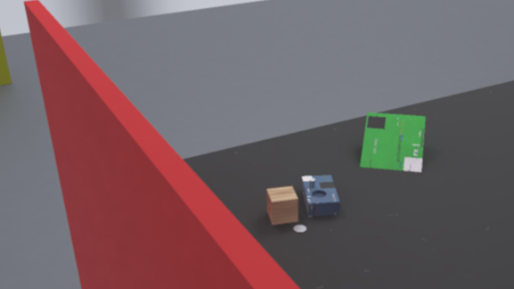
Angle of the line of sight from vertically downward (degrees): 65 deg
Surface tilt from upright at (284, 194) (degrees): 90 deg
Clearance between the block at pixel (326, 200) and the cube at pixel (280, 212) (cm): 1.8 centimetres
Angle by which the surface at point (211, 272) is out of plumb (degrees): 0 deg
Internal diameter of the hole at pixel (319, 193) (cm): 2.3 centimetres
